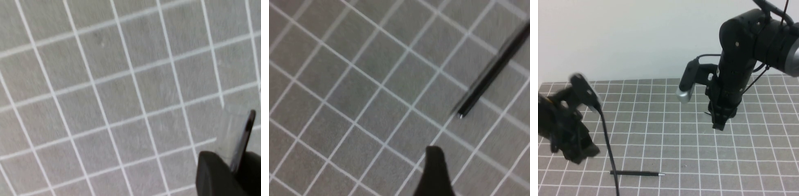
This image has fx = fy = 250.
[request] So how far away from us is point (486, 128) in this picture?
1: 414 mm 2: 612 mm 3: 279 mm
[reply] 3
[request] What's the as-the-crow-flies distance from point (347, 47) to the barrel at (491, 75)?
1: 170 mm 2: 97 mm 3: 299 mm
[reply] 1
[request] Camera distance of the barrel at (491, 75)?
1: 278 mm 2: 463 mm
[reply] 1
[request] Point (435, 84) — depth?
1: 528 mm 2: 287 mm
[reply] 2
